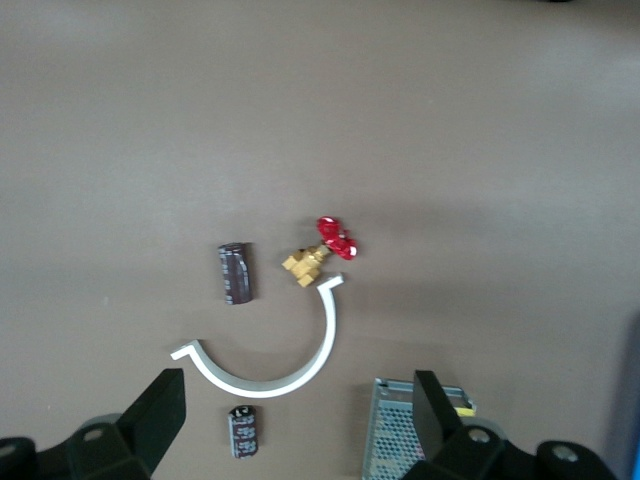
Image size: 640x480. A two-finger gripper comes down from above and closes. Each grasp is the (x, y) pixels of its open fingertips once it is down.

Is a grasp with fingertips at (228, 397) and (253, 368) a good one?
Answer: Yes

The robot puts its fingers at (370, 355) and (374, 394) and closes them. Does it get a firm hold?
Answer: No

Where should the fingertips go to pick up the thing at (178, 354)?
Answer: [[285, 367], [298, 390]]

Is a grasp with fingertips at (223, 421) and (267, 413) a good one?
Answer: Yes

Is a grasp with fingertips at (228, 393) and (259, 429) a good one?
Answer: No

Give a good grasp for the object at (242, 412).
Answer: [[224, 428], [267, 425]]

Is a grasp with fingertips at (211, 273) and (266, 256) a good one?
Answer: Yes

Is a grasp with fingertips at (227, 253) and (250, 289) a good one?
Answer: No

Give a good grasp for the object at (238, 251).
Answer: [[218, 274], [260, 269]]

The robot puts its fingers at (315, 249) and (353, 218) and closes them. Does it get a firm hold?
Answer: Yes

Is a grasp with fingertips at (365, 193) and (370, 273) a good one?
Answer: No

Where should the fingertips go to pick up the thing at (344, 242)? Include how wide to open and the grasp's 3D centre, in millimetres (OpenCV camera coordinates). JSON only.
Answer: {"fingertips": [[319, 248], [354, 224]], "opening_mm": 44, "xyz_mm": [14, -8, 403]}

